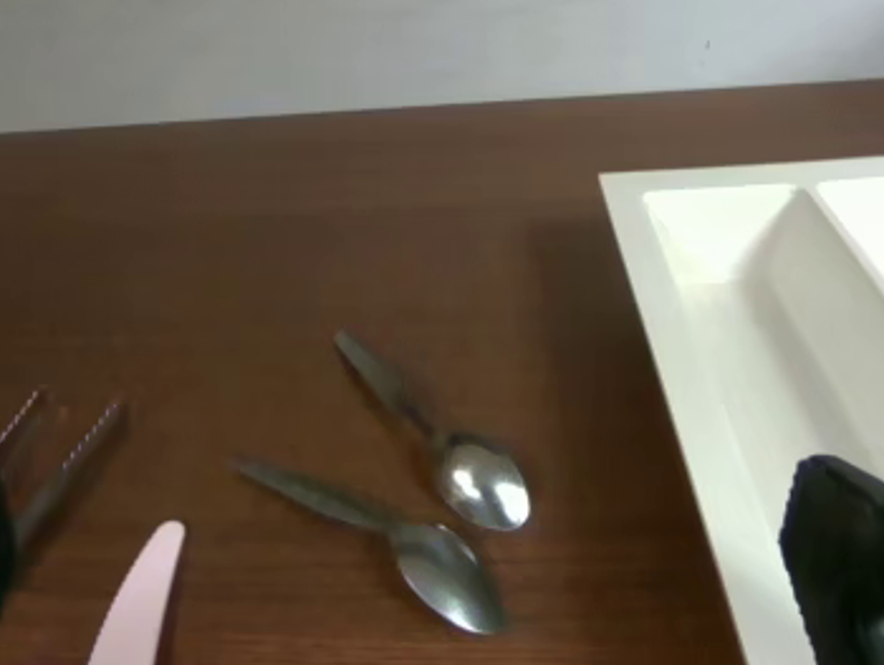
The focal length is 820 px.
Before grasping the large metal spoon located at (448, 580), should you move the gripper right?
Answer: Yep.
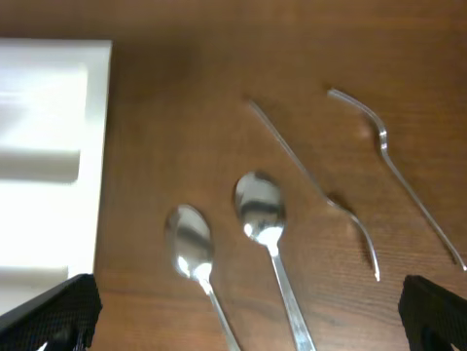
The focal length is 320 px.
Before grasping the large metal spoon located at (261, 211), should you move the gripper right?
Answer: Yep.
